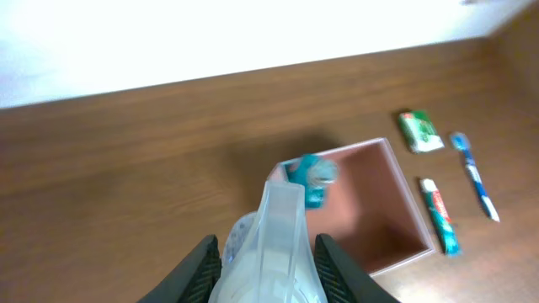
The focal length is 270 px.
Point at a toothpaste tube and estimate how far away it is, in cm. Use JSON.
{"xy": [434, 203], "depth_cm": 52.8}
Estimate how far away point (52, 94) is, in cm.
47.4
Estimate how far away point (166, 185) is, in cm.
47.0
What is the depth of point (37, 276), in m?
0.393
